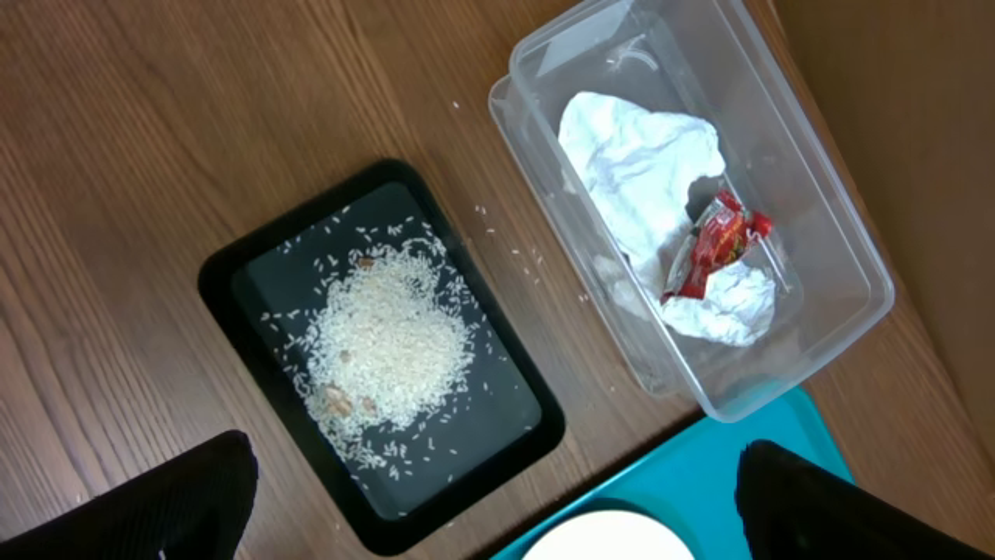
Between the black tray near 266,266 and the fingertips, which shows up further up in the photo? the black tray near 266,266
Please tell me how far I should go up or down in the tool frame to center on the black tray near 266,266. 0.098 m down
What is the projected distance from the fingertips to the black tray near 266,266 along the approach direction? 0.303 m
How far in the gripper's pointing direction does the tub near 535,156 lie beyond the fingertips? 0.370 m
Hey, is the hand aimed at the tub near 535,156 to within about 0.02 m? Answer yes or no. no
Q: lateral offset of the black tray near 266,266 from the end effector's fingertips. 0.190 m to the left
